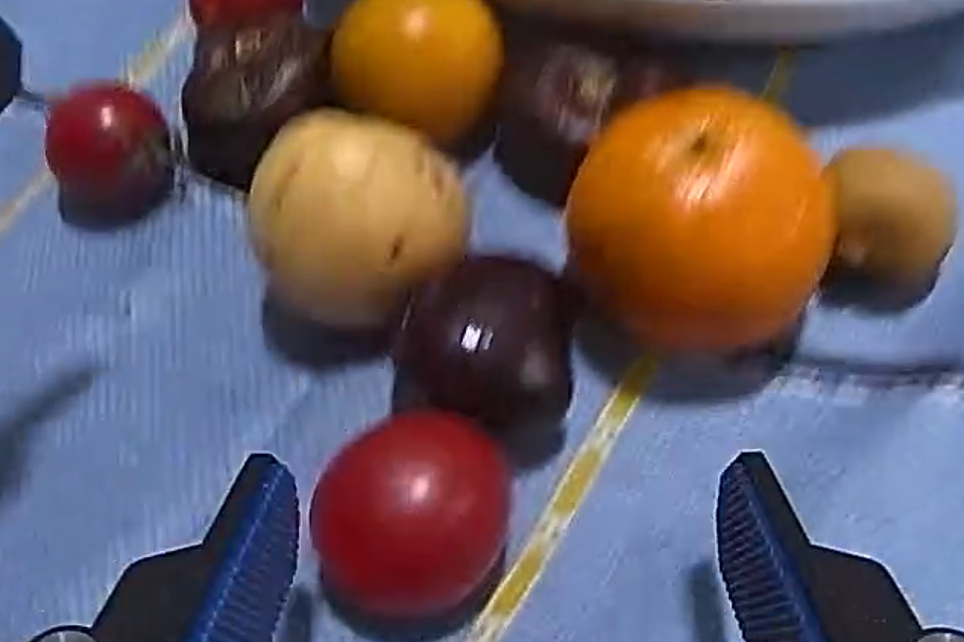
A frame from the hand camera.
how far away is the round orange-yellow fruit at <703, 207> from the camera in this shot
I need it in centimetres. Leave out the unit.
14.6
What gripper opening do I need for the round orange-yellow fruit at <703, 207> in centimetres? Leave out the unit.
4.6
